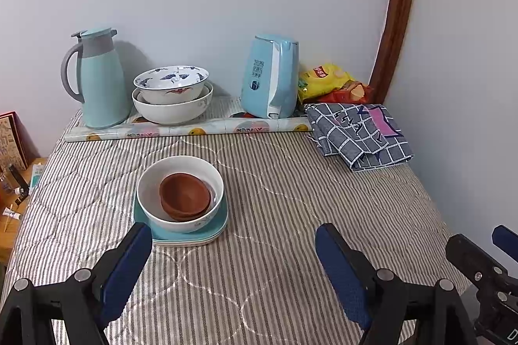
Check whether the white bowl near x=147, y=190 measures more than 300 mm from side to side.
No

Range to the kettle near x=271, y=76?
518 mm

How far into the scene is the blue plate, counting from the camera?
323 mm

